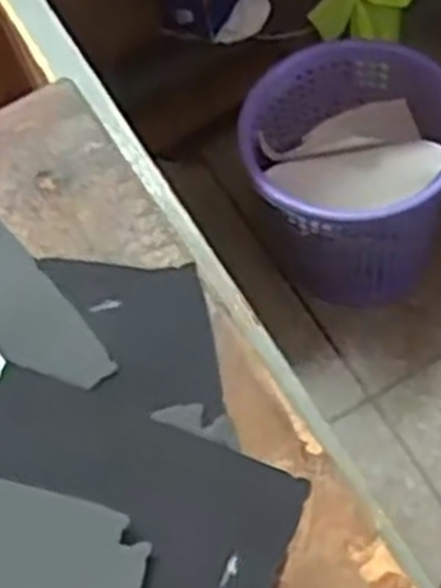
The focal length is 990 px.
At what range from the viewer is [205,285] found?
0.54m

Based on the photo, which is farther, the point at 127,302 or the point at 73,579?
the point at 127,302

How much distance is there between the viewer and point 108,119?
62.8 centimetres

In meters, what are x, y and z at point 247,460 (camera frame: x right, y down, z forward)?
(0.013, 0.079, 0.484)

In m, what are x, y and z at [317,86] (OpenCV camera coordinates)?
(0.134, -0.288, 1.352)

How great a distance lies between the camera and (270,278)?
154.3cm

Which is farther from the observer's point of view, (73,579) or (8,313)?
(8,313)

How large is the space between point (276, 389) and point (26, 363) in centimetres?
12.9

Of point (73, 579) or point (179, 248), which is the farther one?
point (179, 248)

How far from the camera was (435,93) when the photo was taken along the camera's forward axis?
1323 mm

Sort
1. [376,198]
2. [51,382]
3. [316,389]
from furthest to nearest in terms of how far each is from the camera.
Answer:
[316,389] → [376,198] → [51,382]

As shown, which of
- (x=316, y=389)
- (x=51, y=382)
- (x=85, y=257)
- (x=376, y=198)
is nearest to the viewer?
(x=51, y=382)

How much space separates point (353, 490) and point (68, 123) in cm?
29.7

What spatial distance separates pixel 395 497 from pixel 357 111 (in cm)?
52.0

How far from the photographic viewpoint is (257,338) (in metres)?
0.53

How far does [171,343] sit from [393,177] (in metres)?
0.79

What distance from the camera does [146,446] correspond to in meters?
0.49

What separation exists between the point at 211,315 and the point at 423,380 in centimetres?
89.4

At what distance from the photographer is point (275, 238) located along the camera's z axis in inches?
61.59

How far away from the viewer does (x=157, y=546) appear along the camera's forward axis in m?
0.46

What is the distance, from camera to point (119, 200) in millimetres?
586

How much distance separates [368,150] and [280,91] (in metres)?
0.17

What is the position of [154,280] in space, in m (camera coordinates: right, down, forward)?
(-0.036, -0.008, 0.547)
